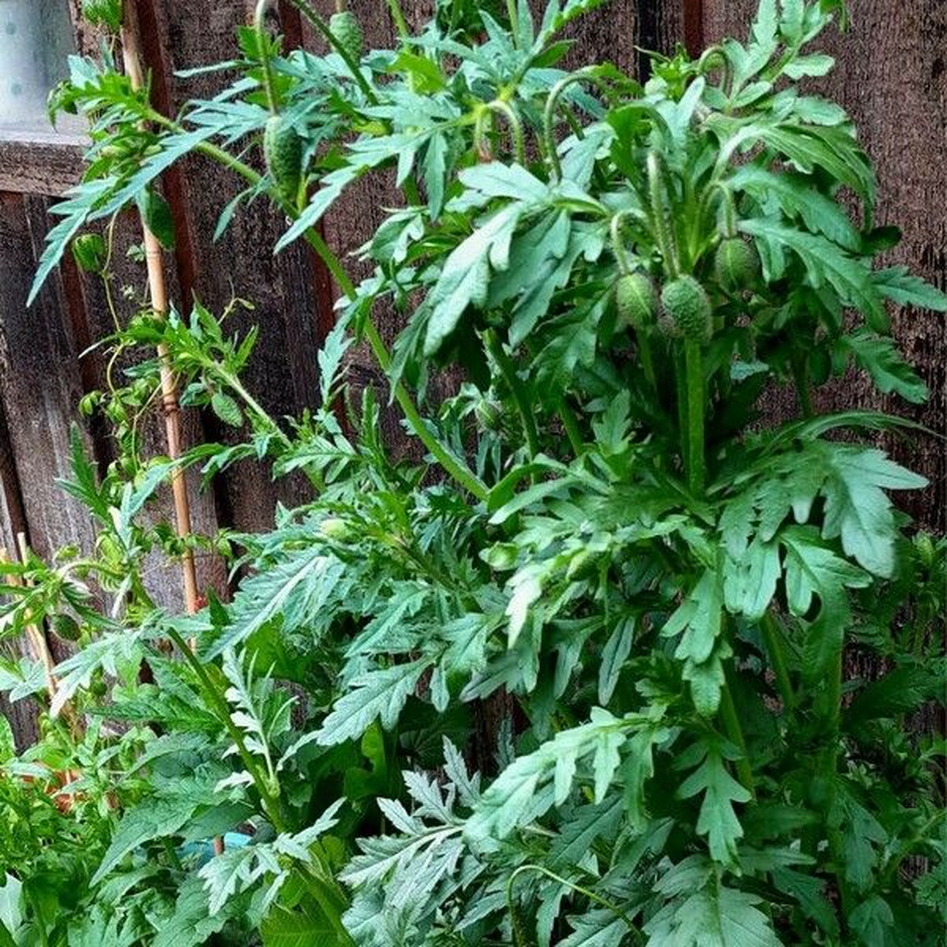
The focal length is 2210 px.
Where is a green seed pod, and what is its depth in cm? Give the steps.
Pixel: (284, 157)
Edge pixels: (276, 116), (294, 204)
Size in pixels = sqrt((294 - 276)^2 + (204 - 116)^2) = 90 px
Physical size: about 2.9 cm
Depth = focal length * physical size / size in pixels = 2210 * 2.9 / 90 = 71.2 cm
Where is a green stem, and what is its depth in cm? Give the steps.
Pixel: (368, 327)
Edge pixels: (160, 114), (482, 497)
Size in pixels = sqrt((482 - 160)^2 + (497 - 114)^2) = 500 px
Physical size: about 17.7 cm
Depth = focal length * physical size / size in pixels = 2210 * 17.7 / 500 = 78.2 cm
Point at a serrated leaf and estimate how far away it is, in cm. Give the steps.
Pixel: (827, 267)
Edge pixels: (758, 218), (887, 319)
Size in pixels = sqrt((887 - 758)^2 + (319 - 218)^2) = 164 px
Physical size: about 4.8 cm
Depth = focal length * physical size / size in pixels = 2210 * 4.8 / 164 = 64.7 cm
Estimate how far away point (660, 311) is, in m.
0.653
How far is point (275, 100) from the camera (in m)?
0.724
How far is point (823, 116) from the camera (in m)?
0.664
